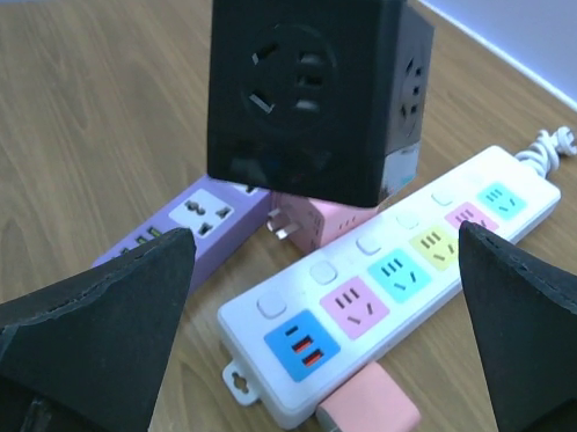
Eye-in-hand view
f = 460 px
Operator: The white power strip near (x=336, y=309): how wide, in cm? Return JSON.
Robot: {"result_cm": 7.8}
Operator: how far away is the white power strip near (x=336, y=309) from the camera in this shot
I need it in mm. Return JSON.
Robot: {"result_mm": 288}
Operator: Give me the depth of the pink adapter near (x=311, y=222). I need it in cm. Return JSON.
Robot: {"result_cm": 32.1}
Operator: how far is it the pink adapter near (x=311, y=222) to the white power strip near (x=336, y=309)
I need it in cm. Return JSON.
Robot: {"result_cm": 6.4}
